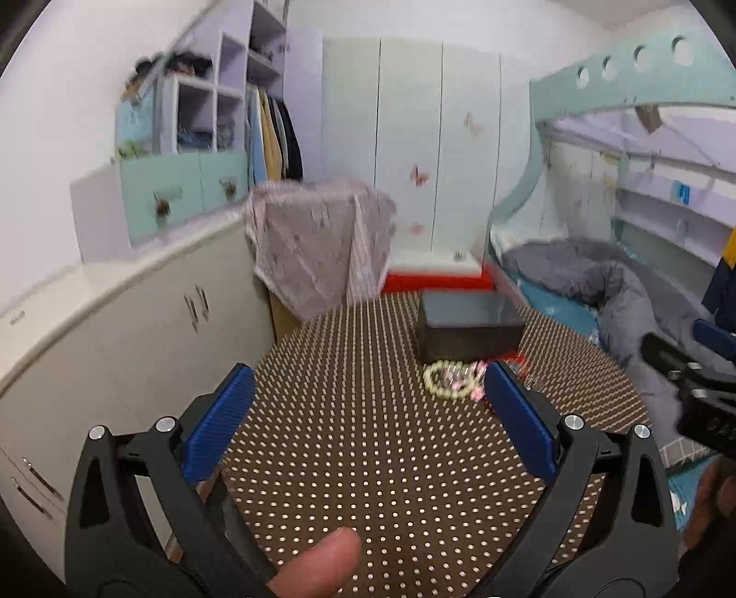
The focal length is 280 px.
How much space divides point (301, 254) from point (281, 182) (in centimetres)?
42.4

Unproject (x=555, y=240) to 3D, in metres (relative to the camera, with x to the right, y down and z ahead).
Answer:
(1.161, -0.275, 1.482)

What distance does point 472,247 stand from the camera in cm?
184.1

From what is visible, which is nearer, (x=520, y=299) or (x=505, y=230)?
(x=520, y=299)

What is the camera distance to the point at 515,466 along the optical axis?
0.695ft

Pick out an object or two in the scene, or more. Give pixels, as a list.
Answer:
- bead bracelet [448,377]

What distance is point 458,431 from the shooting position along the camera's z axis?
26.5 centimetres

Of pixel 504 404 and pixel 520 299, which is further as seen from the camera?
pixel 520 299

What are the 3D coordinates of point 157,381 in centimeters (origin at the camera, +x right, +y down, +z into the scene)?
(-57.1, 26.2, 57.4)

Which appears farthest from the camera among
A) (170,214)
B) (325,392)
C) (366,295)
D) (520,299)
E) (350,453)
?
(520,299)

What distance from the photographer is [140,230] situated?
24.03 inches

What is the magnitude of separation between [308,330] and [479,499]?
0.35 m

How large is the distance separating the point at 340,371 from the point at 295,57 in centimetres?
186.0

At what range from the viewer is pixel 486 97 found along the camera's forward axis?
141.9 centimetres

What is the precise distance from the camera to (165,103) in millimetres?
611

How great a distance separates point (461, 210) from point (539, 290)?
77.9cm

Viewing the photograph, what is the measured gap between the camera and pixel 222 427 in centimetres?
7.7

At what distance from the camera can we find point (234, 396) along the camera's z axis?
0.09m
